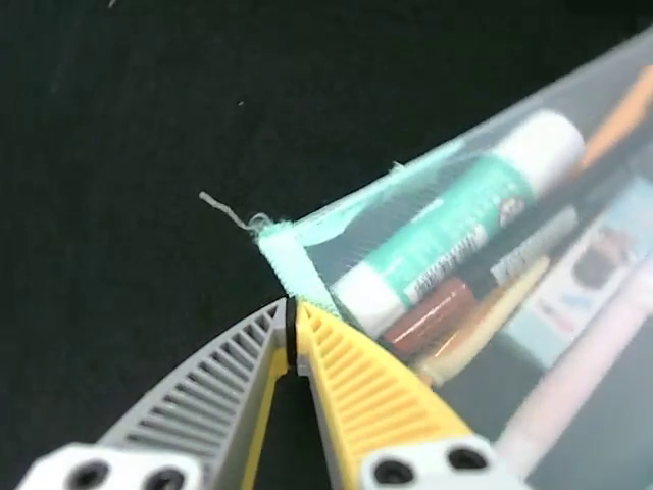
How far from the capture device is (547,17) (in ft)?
0.536

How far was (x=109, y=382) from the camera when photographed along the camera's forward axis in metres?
0.138

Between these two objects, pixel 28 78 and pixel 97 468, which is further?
pixel 28 78

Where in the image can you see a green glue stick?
(450, 239)

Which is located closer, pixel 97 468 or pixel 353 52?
pixel 97 468

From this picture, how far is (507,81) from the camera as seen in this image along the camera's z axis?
159 millimetres

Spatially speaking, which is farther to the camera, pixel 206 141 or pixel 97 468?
pixel 206 141

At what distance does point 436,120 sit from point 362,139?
2.6 cm

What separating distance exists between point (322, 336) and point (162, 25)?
118 millimetres

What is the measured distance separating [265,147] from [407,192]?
4.9cm

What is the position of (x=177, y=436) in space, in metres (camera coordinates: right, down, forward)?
(-0.027, 0.034, 0.082)

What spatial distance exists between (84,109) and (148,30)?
0.034 m

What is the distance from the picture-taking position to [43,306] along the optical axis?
140mm

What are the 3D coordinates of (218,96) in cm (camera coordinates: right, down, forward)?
(-3.6, -4.9, 15.3)

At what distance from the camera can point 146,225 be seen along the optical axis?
14.6cm

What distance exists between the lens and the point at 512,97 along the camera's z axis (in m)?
0.158

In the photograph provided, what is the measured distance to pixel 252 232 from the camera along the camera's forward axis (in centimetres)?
14.8

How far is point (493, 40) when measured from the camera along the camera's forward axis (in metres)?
0.161
